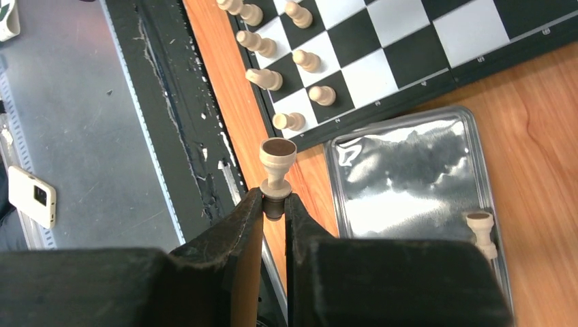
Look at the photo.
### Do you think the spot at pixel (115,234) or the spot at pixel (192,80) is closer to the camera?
the spot at pixel (192,80)

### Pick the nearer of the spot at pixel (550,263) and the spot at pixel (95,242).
the spot at pixel (550,263)

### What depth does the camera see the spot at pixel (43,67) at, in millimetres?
approximately 510 millimetres

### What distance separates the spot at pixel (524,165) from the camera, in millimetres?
approximately 207 millimetres

